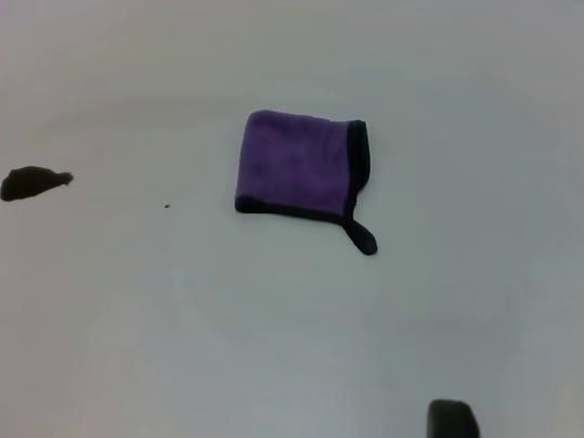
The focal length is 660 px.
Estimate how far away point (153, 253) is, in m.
0.572
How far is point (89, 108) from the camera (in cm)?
66.7
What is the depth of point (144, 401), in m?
0.498
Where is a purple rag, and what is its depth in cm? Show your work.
Pixel: (305, 167)
Endpoints: (239, 174), (362, 187)
Span in the image = √((362 − 239)² + (187 − 174)²) = 124 px
Real span ≈ 11.3 cm
Depth = focal length × real span ÷ span in the image = 660 × 11.3 ÷ 124 = 60.1 cm
